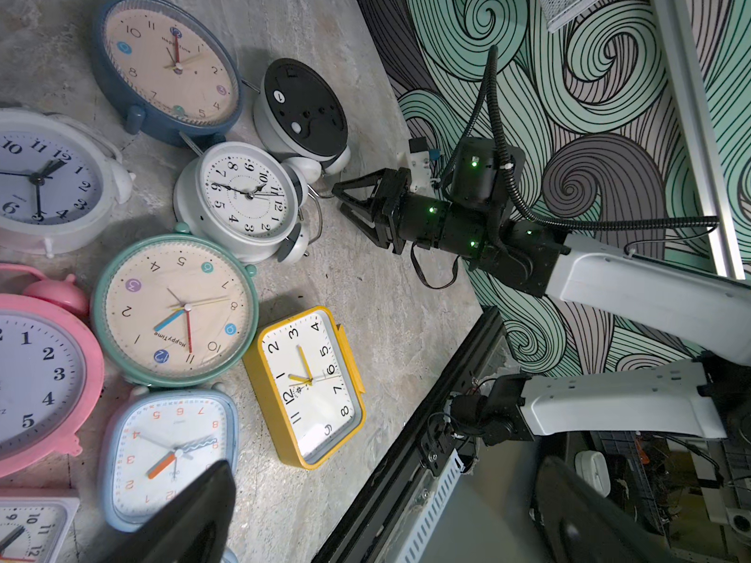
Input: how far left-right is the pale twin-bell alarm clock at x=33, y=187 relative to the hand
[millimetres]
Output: It's 255 millimetres to the left.
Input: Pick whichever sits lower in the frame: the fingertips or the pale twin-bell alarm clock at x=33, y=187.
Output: In the frame, the fingertips appear lower than the pale twin-bell alarm clock at x=33, y=187.
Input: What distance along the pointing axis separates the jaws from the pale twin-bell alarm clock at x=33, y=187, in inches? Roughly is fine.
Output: Still 7 inches.
